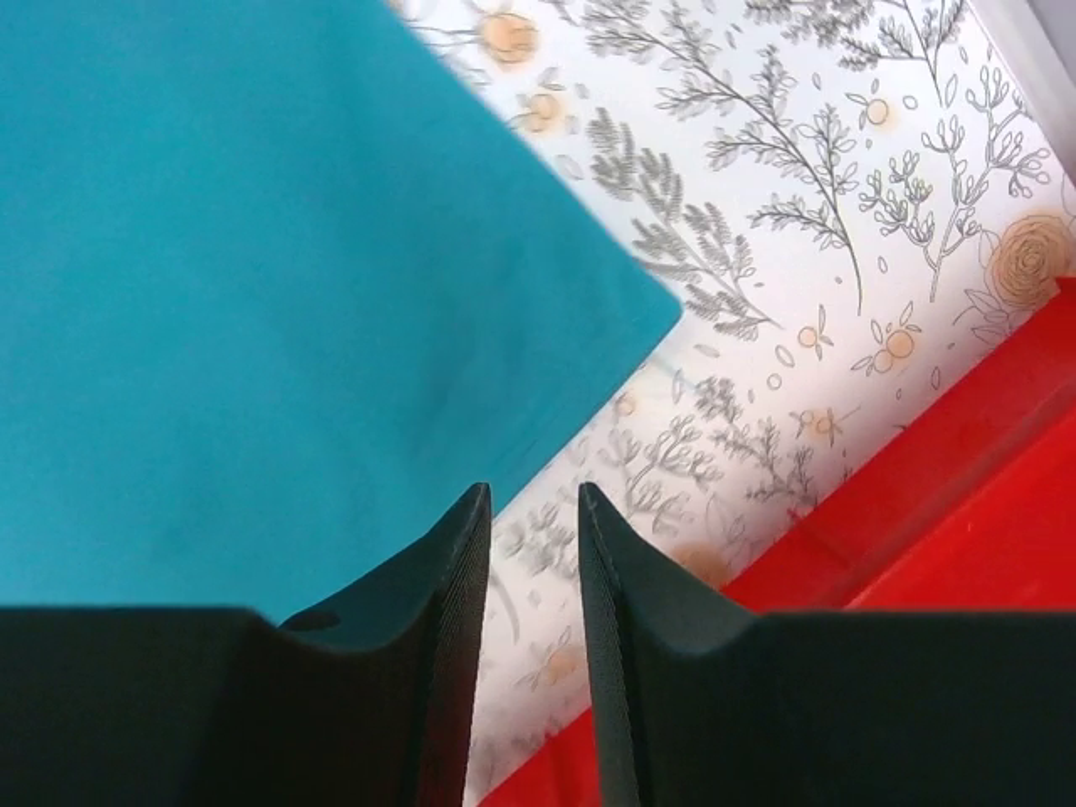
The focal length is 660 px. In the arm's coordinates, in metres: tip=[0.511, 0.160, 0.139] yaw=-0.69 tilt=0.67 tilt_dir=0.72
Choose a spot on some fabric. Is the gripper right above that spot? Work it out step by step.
Fabric: at (308, 303)
Where the gripper would land: (499, 397)
Gap right in the image ≈ -0.070 m
Gap up in the image ≈ 0.037 m
Image right, in the arm's axes = (cos(yaw), sin(yaw)) = (cos(-0.69), sin(-0.69)) = (0.771, -0.637)
Image up, in the arm's axes = (-sin(yaw), cos(yaw)) = (0.637, 0.771)
Move = gap right · image right + gap up · image up = -0.070 · (0.771, -0.637) + 0.037 · (0.637, 0.771) = (-0.030, 0.073) m
Goal = tip + move = (0.511, 0.160) + (-0.030, 0.073) = (0.481, 0.233) m
Distance to move = √((-0.030)² + 0.073²) = 0.079 m
Lined up (within 0.02 m)? 0.079 ≥ 0.02, so no
